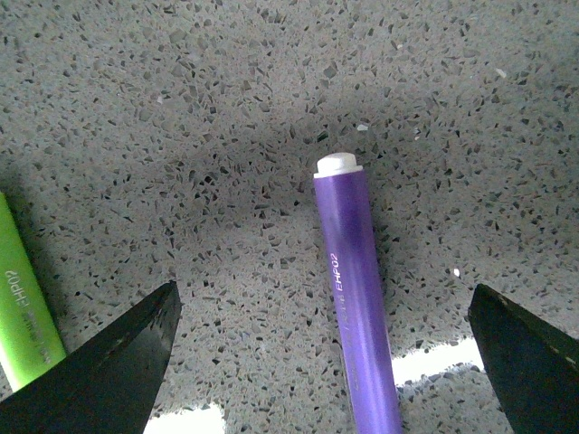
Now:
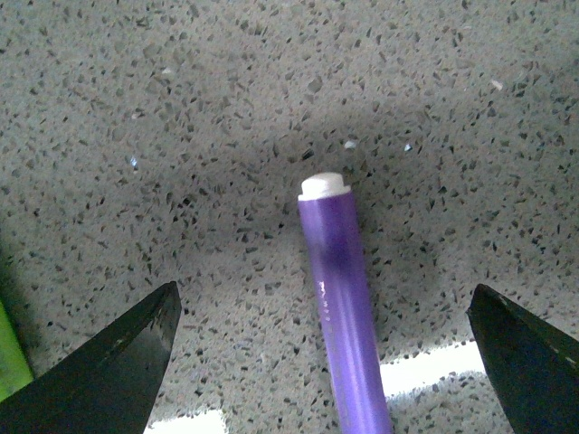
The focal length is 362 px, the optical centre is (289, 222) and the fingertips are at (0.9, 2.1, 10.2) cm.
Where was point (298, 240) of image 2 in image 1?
[312, 217]
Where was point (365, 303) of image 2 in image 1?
[374, 277]
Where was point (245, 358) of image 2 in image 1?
[260, 329]
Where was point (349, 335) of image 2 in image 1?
[360, 309]
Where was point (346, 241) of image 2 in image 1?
[358, 218]
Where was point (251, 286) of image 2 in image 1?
[267, 260]
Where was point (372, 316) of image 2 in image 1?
[381, 290]
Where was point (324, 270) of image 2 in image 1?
[337, 246]
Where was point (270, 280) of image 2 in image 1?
[285, 255]
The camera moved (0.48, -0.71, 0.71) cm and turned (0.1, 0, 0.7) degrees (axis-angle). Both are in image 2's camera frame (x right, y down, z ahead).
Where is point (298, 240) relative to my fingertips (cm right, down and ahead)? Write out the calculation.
In image 1: (312, 217)
Lens distortion: small
Without the rotation = (312, 217) rotated by (-0.1, 0, -0.7) degrees = (312, 217)
Disparity in y = 217 - 240 = -23 px
Pixels from centre = 217 - 222 = -5 px
Depth = (focal length × move down - pixels from centre × move ahead) / disparity = (362 × (-0.71) - (-5) × 0.71) / (-23) = (-257.02 - (-3.55)) / (-23) = -253.47 / (-23) = 11.0 cm
Right of the camera = (x - centre x) × depth / focal length = (298 - 289) × 11.0 / 362 = 0.3 cm
Down from the camera = (y - centre y) × depth / focal length = (240 - 222) × 11.0 / 362 = 0.5 cm
From the fingertips = (right, down, depth) - fingertips = (0.3, 0.5, 11.0) - (0.9, 2.1, 10.2) = (-0.6, -1.6, 0.8) cm
Between the fingers? no
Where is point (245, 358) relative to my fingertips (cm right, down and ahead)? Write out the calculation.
In image 1: (260, 329)
Lens distortion: small
Without the rotation = (260, 329) rotated by (-0.1, 0, -0.7) degrees = (261, 330)
Disparity in y = 330 - 358 = -28 px
Pixels from centre = 330 - 222 = 108 px
Depth = (focal length × move down - pixels from centre × move ahead) / disparity = (362 × (-0.71) - 108 × 0.71) / (-28) = (-257.02 - 76.68) / (-28) = -333.7 / (-28) = 11.9 cm
Right of the camera = (x - centre x) × depth / focal length = (245 - 289) × 11.9 / 362 = -1.4 cm
Down from the camera = (y - centre y) × depth / focal length = (358 - 222) × 11.9 / 362 = 4.5 cm
From the fingertips = (right, down, depth) - fingertips = (-1.4, 4.5, 11.9) - (0.9, 2.1, 10.2) = (-2.3, 2.4, 1.7) cm
Between the fingers? no
